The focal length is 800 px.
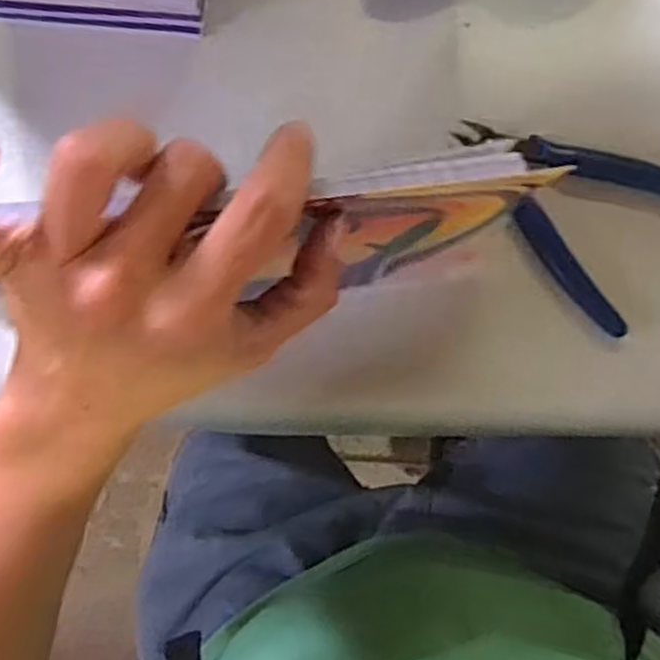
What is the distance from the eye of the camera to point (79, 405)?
25.9cm

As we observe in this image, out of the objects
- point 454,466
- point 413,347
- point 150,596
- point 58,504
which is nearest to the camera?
point 58,504

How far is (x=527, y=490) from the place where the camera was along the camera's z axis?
22.13 inches

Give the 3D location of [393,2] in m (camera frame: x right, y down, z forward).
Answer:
(0.032, -0.164, 0.402)

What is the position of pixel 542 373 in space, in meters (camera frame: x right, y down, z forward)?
(0.104, 0.021, 0.391)

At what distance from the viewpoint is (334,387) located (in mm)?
393

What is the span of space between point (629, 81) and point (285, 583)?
1.123ft

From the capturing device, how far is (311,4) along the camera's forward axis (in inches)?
15.81

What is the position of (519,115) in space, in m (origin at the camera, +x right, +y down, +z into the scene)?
(0.093, -0.105, 0.395)

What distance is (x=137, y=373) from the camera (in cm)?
24.8

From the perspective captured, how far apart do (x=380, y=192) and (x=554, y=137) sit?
182 mm

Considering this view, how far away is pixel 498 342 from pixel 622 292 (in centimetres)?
6.3

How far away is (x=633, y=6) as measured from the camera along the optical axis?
40.3 centimetres

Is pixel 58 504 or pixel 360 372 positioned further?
pixel 360 372

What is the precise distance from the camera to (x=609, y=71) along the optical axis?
39.8 centimetres

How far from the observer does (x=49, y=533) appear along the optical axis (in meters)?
0.284

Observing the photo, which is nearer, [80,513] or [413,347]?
[80,513]

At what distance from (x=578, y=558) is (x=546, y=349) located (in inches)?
9.04

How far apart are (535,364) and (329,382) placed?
101 millimetres

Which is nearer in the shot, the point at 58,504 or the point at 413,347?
the point at 58,504

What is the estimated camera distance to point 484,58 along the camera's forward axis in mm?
398

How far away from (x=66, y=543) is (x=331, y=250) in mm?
147

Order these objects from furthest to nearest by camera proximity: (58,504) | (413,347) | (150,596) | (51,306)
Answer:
1. (150,596)
2. (413,347)
3. (58,504)
4. (51,306)
